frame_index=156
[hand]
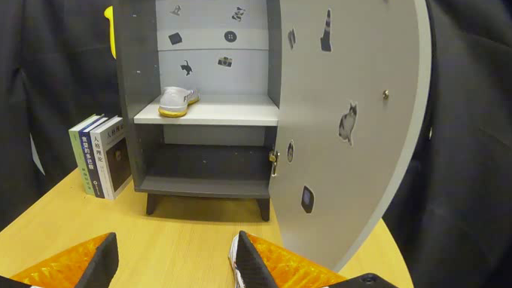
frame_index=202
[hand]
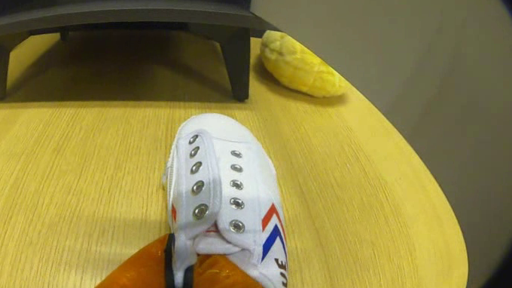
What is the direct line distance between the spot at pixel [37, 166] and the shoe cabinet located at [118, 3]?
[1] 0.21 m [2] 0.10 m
[1]
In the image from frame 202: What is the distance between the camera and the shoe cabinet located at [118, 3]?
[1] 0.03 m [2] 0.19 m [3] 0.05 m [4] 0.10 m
[2]
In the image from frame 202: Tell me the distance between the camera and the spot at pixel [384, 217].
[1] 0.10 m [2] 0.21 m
[2]
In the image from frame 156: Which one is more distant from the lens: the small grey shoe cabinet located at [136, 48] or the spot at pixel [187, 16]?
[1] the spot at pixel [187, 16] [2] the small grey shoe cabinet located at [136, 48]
[1]
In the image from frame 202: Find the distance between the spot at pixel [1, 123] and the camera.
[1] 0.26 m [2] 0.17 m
[2]
